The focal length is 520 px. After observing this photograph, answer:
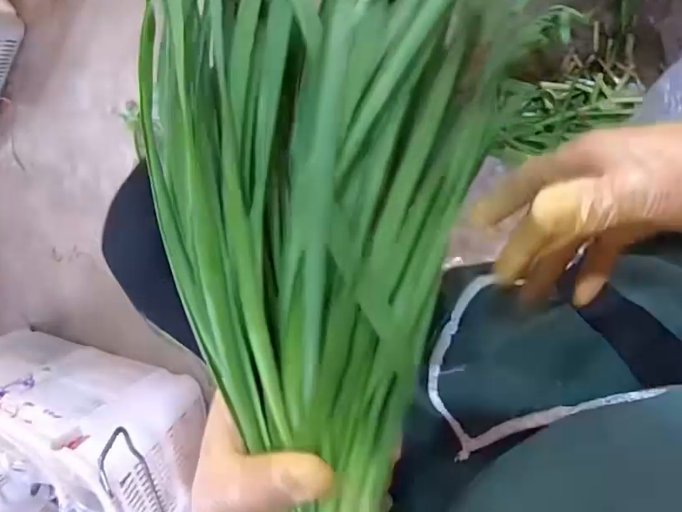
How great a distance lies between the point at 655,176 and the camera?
0.611ft

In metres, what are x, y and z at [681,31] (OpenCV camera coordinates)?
(0.400, -0.269, 0.481)

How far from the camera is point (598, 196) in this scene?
0.606 ft

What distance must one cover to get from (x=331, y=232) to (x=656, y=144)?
0.484 feet

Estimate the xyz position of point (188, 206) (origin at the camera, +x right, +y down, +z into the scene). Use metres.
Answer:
(-0.067, -0.020, 0.219)

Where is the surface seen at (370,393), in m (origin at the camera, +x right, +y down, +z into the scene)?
(0.010, 0.054, 0.201)

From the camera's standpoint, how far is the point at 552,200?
182 mm

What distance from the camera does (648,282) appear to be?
0.298 m

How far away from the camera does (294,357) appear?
20.0 cm

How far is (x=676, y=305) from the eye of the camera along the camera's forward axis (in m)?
0.276

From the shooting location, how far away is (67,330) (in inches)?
40.21

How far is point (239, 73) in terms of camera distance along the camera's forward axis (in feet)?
0.697

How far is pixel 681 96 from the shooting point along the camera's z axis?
41.6cm
